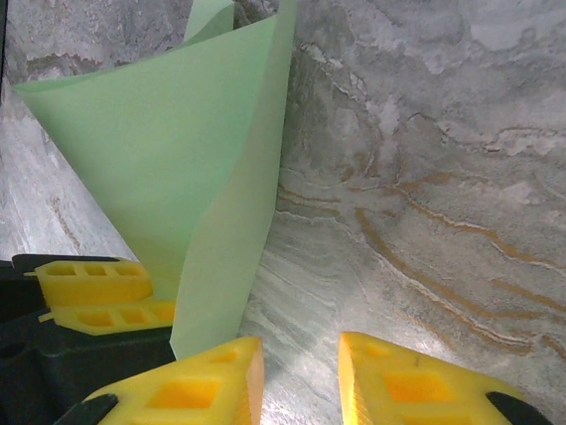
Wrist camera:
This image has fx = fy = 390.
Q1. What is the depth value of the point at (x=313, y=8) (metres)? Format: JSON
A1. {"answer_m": 0.113}

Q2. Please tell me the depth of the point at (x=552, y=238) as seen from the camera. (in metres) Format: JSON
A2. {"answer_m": 0.077}

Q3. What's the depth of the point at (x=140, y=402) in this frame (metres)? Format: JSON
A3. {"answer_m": 0.064}

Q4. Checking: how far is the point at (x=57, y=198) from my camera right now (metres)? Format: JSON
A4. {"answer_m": 0.320}

